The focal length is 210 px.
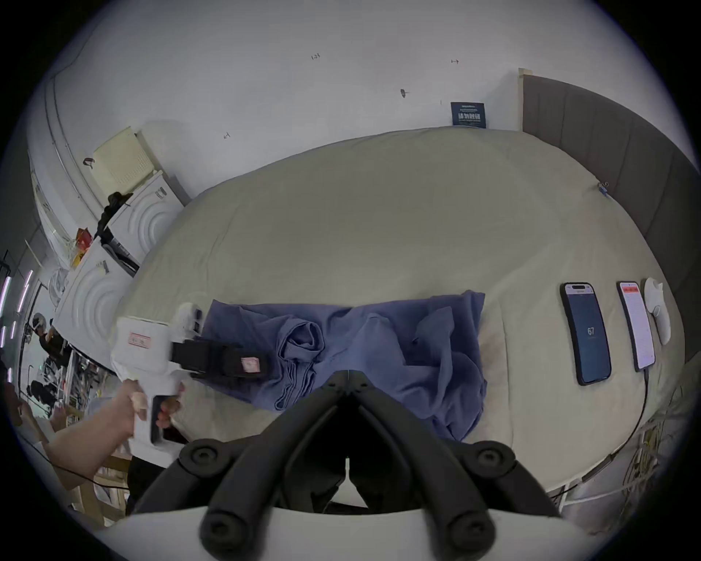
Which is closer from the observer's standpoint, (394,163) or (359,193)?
(359,193)

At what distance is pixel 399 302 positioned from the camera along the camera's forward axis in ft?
0.817

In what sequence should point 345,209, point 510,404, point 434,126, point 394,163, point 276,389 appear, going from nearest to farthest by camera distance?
point 510,404, point 276,389, point 345,209, point 394,163, point 434,126

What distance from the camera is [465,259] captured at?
27.7 cm

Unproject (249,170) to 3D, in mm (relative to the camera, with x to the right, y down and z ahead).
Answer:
(-621, -679, 1061)

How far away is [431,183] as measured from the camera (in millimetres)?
416

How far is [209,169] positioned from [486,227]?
1.536m

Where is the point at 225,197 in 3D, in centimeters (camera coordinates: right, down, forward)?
(-58.7, -39.4, 81.0)

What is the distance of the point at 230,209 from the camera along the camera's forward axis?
2.168 ft

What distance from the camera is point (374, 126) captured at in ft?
2.701

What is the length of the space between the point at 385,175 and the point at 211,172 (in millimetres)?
1258

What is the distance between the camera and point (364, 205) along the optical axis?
16.55 inches

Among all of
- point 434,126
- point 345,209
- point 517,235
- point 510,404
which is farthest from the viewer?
point 434,126

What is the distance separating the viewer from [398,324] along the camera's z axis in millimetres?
236

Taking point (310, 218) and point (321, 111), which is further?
point (321, 111)

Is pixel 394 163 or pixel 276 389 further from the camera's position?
pixel 394 163

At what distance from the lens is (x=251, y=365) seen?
0.207 meters

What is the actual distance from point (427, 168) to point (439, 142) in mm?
246

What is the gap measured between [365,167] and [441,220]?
33.6 centimetres

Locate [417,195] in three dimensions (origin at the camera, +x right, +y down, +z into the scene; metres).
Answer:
(0.141, -0.179, 0.398)

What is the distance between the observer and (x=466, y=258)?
0.911 ft

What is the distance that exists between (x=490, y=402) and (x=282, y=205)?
0.611 meters
